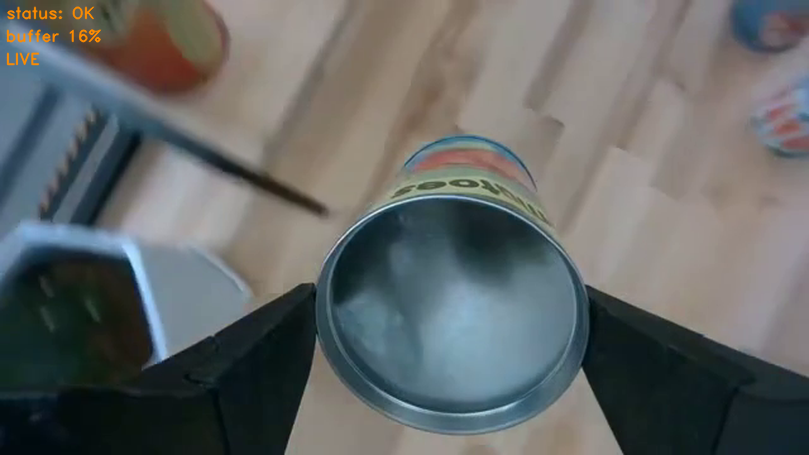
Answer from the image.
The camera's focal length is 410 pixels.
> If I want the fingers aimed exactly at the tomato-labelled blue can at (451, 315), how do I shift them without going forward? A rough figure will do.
right 0 centimetres; down 1 centimetre
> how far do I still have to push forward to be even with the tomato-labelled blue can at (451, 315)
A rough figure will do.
1 centimetre
